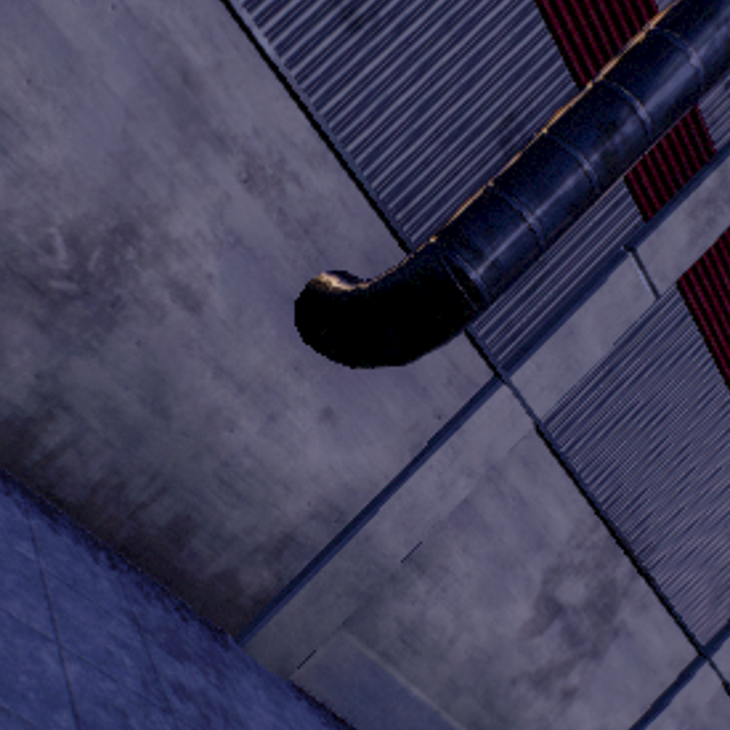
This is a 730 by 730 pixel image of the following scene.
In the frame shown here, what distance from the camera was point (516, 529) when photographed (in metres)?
12.4

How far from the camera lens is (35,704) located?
17.8ft

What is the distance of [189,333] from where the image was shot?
946 cm

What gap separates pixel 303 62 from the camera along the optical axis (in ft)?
30.1

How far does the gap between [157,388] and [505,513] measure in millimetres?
5493

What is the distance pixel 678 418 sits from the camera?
1324cm

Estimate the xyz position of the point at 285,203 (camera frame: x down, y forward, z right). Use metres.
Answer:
(-1.74, 9.51, -0.85)

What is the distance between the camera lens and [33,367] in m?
8.87

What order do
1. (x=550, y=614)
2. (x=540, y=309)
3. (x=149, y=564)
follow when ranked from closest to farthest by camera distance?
1. (x=149, y=564)
2. (x=540, y=309)
3. (x=550, y=614)

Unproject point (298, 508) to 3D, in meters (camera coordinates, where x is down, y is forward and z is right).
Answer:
(1.85, 10.70, -0.82)

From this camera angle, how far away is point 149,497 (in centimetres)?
980

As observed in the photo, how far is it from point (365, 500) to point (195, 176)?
15.1 ft

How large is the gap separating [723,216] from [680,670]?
8516 mm

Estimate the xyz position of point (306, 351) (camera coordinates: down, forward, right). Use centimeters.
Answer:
(-12, 1013, -67)

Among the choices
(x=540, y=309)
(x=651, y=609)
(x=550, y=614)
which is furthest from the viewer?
(x=651, y=609)

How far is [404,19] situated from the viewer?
9503 millimetres

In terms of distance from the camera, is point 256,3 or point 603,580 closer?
point 256,3

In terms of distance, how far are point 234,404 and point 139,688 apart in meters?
3.70

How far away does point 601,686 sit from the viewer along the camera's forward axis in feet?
47.3

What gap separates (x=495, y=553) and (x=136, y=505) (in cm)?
538

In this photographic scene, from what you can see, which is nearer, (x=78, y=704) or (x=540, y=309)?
(x=78, y=704)

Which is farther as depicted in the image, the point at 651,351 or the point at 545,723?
the point at 545,723

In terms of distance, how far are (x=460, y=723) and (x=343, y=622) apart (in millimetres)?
3250
